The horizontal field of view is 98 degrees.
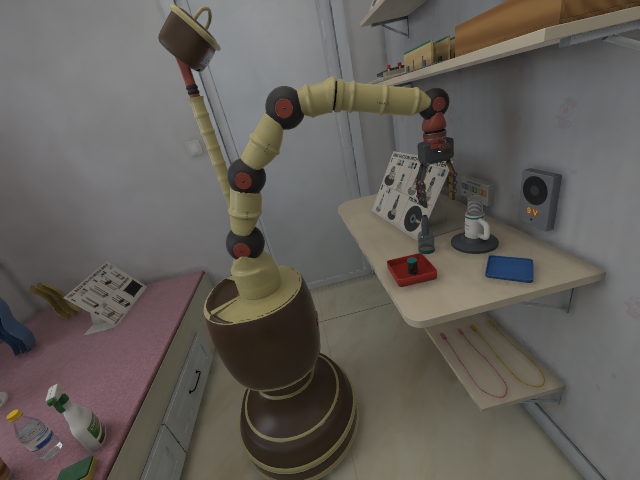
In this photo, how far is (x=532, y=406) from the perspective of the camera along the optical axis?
1131 millimetres

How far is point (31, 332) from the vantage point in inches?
63.84

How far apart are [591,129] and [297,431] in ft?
4.325

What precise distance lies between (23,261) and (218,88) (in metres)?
1.751

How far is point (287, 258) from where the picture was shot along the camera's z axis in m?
2.143

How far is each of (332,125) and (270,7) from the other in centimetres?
69.1

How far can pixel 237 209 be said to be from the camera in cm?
84.8

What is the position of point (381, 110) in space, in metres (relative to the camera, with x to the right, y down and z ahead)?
(0.168, -0.354, 0.764)

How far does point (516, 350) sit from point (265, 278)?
1014 millimetres

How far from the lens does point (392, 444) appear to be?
1.167 metres

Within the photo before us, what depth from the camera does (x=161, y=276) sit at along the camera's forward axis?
2054 mm

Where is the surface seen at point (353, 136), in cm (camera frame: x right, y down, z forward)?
(21.9, -67.5, 182.6)

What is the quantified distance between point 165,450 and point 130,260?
1293mm

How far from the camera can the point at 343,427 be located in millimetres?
1139

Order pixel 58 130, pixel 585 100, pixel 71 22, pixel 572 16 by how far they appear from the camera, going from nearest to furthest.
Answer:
pixel 572 16
pixel 585 100
pixel 71 22
pixel 58 130

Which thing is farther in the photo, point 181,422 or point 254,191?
point 181,422

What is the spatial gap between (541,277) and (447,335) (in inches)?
22.88

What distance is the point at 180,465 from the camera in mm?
1225

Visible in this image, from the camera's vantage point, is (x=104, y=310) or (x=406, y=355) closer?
(x=406, y=355)

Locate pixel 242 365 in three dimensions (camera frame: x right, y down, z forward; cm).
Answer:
(-26.0, 42.1, 93.8)

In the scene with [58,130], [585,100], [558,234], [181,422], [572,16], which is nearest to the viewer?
[572,16]

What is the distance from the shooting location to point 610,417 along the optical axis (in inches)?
31.92

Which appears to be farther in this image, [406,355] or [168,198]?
[168,198]
